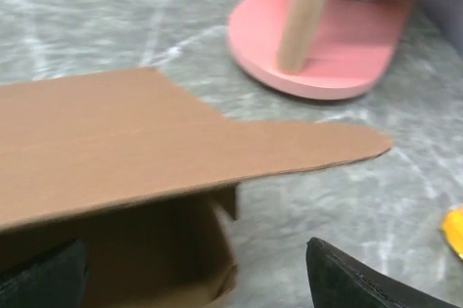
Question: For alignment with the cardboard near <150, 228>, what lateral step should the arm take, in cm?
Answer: 4.0 centimeters to the left

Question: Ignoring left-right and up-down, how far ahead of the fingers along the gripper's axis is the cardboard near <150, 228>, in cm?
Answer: 9.1 centimeters

